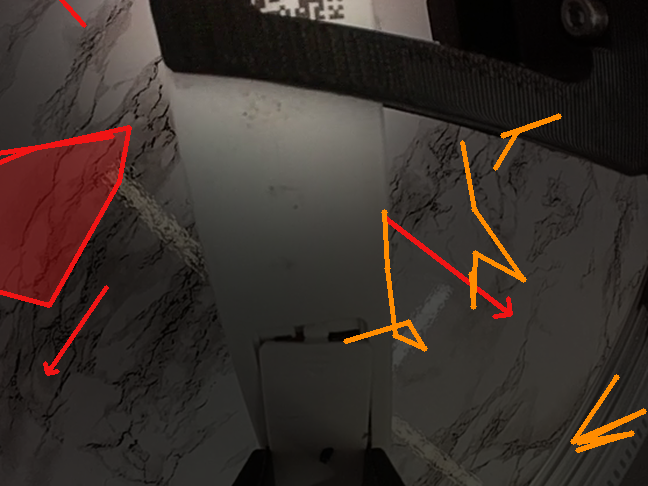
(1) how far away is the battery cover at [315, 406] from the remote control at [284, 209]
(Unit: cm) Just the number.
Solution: 4.5
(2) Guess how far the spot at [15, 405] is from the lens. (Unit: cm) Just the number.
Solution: 15.0
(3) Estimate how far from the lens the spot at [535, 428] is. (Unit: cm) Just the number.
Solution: 22.2
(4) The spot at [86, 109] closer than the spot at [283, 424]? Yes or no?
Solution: no
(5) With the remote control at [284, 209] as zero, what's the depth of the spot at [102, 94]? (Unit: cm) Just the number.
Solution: 11.0
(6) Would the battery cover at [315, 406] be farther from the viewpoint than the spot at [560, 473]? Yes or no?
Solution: no
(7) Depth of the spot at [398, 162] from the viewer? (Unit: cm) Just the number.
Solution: 21.2
